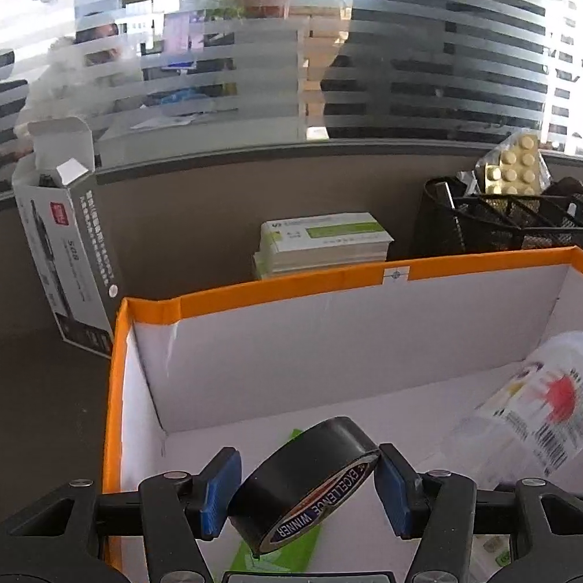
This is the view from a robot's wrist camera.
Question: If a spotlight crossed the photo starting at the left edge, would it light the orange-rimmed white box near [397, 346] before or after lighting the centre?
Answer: After.

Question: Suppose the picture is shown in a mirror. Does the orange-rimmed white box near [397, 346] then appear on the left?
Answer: Yes.

